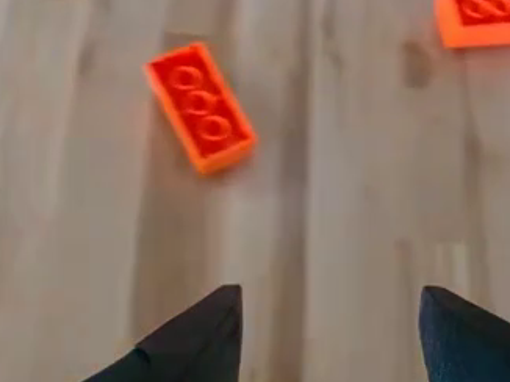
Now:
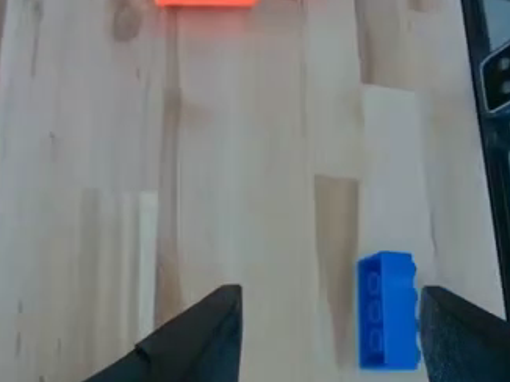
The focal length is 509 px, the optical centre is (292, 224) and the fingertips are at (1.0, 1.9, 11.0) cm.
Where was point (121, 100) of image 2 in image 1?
[422, 149]
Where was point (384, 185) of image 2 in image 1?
out of view
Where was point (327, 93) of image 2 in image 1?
out of view
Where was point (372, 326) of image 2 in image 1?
out of view
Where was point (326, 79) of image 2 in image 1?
out of view
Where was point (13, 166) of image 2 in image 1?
[333, 218]
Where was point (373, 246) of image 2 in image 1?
out of view
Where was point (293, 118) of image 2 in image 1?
out of view
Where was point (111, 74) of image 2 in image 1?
[411, 122]
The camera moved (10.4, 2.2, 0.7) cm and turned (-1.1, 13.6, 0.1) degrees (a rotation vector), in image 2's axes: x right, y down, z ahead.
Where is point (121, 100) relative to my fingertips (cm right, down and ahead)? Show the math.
In image 1: (422, 149)
Lens distortion: small
Corrected for the turn = (422, 149) rotated by (1.1, -13.6, -0.1) degrees = (299, 141)
Parallax in x = 299 − 121 = 178 px
Pixels from centre = 299 − 292 = 7 px
Depth = (focal length × move right − pixels from centre × move ahead) ÷ parallax = (509 × 10.4 − 7 × 0.7) ÷ 178 = (5293.6 − 4.9) ÷ 178 = 5288.7 ÷ 178 = 29.7 cm
Right of the camera = (x − centre x) × depth ÷ focal length = (121 − 292) × 29.7 ÷ 509 = -10.0 cm
Down from the camera = (y − centre y) × depth ÷ focal length = (100 − 224) × 29.7 ÷ 509 = -7.2 cm
Offset = (right, down, depth) − fingertips = (-10.0, -7.2, 29.7) − (1.0, 1.9, 11.0) = (-11.0, -9.1, 18.7) cm
Would the fingertips close on that exact spot? no
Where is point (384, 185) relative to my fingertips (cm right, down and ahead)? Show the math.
In image 1: out of view, so can't triangulate
Depth by eye ≈ 33.5 cm
Right of the camera = (x − centre x) × depth ÷ focal length = (384 − 292) × 33.5 ÷ 509 = 6.1 cm
Down from the camera = (y − centre y) × depth ÷ focal length = (185 − 224) × 33.5 ÷ 509 = -2.6 cm
Offset = (right, down, depth) − fingertips = (6.1, -2.6, 33.5) − (1.0, 1.9, 11.0) = (5.1, -4.5, 22.5) cm
Would the fingertips close on that exact spot? no
